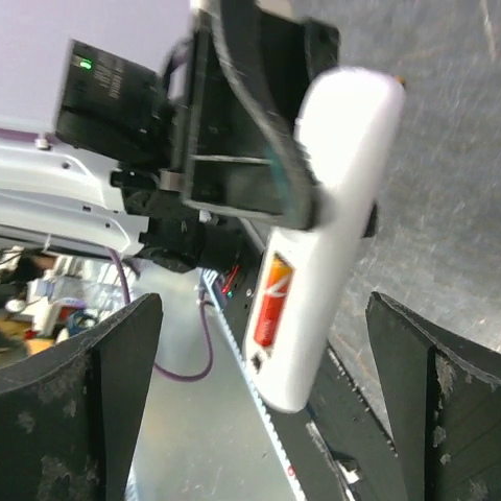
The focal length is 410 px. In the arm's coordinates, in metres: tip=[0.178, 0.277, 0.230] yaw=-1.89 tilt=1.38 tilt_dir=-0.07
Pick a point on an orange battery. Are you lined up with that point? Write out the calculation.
Orange battery: pixel (272, 297)
Where the gripper would land, going straight down: (296, 307)
Error right in the picture ~ -0.014 m
Error up in the picture ~ 0.006 m
Picture right, in the arm's axes = (cos(yaw), sin(yaw)) = (cos(-1.89), sin(-1.89)) = (-0.314, -0.949)
Picture up, in the arm's axes = (-sin(yaw), cos(yaw)) = (0.949, -0.314)
Move = error right * picture right + error up * picture up = -0.014 * (-0.314, -0.949) + 0.006 * (0.949, -0.314) = (0.010, 0.011) m
Goal = tip + move = (0.178, 0.277) + (0.010, 0.011) = (0.188, 0.288) m
Distance to move = sqrt(0.010**2 + 0.011**2) = 0.015 m
Lined up (within 0.02 m)? 0.015 < 0.02, so yes
